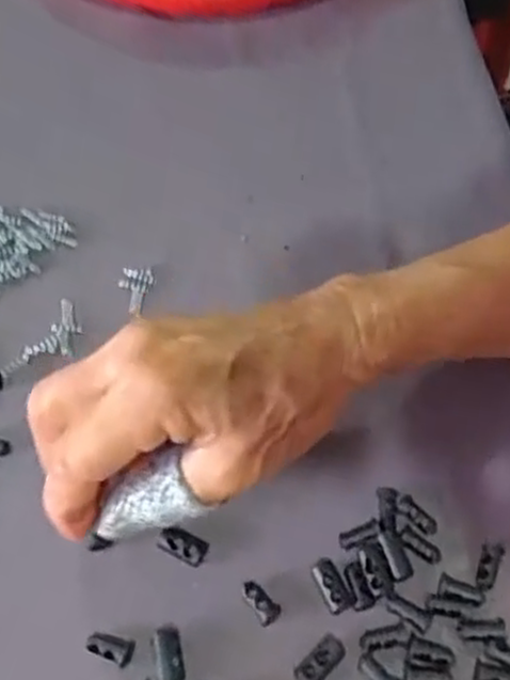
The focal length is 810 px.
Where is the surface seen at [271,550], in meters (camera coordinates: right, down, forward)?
(0.007, 0.082, 0.317)

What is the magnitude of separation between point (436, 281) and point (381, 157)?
0.489ft

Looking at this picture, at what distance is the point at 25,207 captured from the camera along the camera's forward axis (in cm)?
40.3

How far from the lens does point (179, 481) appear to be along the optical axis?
283 millimetres

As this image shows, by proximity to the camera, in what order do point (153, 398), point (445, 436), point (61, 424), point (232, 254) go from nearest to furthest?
point (153, 398) → point (61, 424) → point (445, 436) → point (232, 254)

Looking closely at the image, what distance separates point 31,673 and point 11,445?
0.09m

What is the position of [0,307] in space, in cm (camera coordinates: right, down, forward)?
(-11.4, -1.4, 37.6)

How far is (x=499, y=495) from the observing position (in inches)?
12.59

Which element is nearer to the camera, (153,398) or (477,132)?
(153,398)

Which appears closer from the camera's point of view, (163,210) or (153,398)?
(153,398)

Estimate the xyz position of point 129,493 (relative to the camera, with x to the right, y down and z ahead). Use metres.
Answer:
(-0.044, 0.054, 0.292)

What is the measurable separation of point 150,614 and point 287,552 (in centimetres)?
5.6

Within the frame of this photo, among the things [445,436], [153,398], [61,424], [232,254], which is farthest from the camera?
[232,254]

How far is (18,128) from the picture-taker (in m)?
0.43

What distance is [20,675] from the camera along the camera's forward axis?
0.29 meters

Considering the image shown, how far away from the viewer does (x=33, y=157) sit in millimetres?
421

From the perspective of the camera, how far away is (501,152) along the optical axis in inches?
15.84

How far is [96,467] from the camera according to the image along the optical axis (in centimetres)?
27.7

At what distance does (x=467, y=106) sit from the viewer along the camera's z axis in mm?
416

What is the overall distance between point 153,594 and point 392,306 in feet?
0.46

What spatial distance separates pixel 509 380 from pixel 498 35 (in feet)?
1.82

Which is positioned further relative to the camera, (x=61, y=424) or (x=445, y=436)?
(x=445, y=436)

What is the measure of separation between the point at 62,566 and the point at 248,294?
144 millimetres
